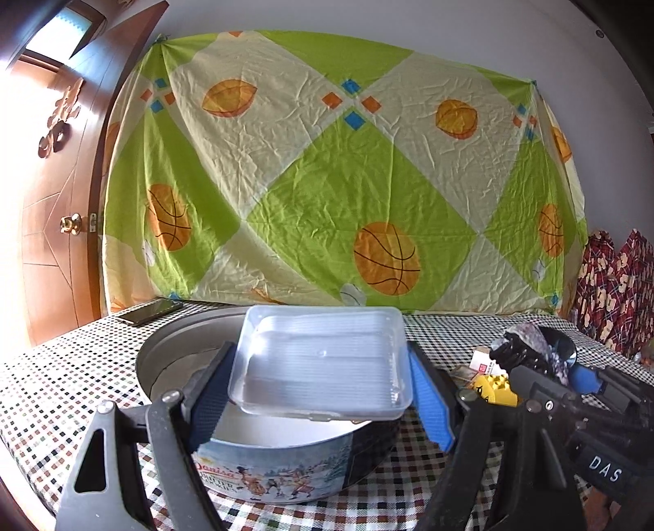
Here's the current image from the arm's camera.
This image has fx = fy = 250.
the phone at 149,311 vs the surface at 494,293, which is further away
It's the surface at 494,293.
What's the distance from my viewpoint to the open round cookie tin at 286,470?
10.9 centimetres or so.
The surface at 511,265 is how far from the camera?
Somewhere near 52.2 centimetres.
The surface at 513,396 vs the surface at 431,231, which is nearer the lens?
The surface at 513,396, by the look of it.
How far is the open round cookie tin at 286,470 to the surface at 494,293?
approx 64.4 centimetres
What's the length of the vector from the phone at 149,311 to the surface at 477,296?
~77.2 centimetres
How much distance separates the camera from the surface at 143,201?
It's about 49.6 centimetres away.
